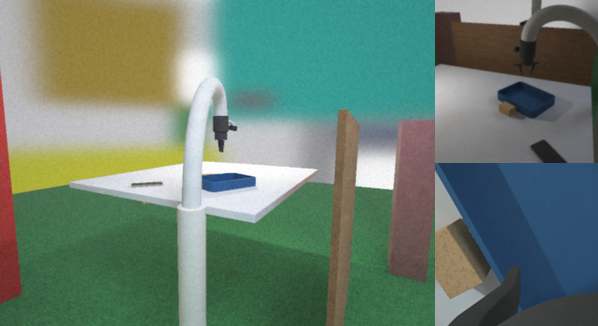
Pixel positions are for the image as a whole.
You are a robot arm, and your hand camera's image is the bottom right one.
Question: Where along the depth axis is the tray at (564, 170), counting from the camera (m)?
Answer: 0.238

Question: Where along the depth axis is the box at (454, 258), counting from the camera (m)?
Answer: 0.253

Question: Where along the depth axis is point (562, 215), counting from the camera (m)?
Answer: 0.256

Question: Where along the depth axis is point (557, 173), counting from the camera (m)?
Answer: 0.240

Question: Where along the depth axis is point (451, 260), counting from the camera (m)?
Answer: 0.254

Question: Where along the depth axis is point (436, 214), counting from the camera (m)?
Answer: 0.280

